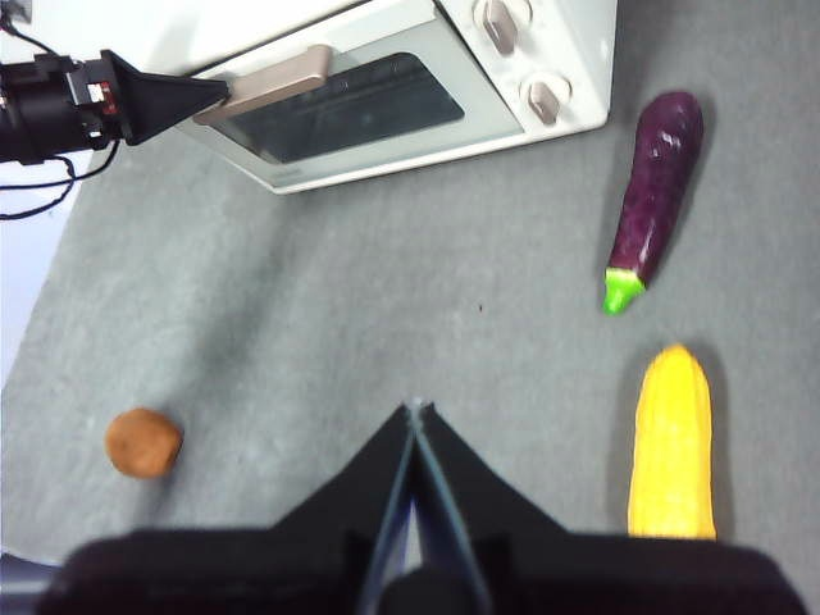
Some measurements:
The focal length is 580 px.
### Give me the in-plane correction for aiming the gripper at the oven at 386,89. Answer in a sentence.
Go 2.5cm to the left and 6.7cm up.

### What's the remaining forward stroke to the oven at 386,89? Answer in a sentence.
The oven at 386,89 is 36.6cm ahead.

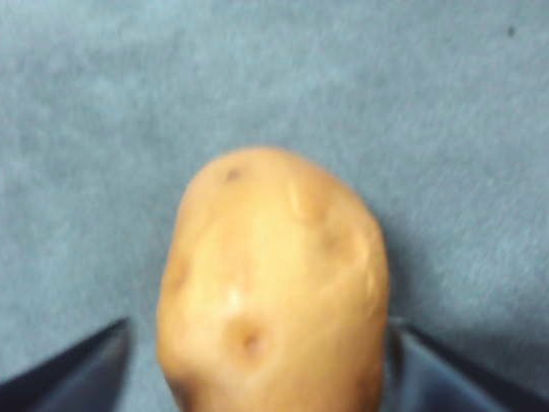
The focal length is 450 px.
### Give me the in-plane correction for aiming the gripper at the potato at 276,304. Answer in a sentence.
Go 0.2cm to the right and 2.5cm up.

